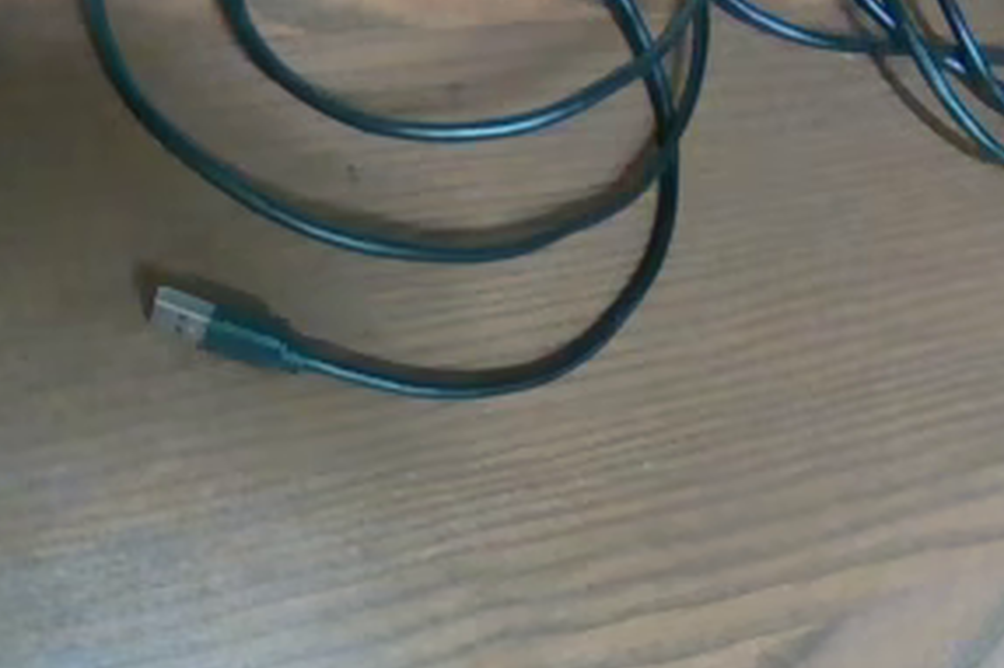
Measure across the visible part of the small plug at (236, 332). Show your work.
Physical size ≈ 3.3 cm
Endpoints: (148, 309), (294, 347)
Apparent size = √((294 - 148)² + (347 - 309)²) = 151 px
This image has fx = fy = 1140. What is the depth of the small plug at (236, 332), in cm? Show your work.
Depth = focal length × physical size / apparent size = 1140 × 3.3 / 151 = 24.9 cm
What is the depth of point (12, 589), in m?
0.23
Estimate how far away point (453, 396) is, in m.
0.28
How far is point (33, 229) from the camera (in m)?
0.24
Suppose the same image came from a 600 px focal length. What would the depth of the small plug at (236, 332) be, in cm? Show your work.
Depth = focal length × physical size / apparent size = 600 × 3.3 / 151 = 13.1 cm
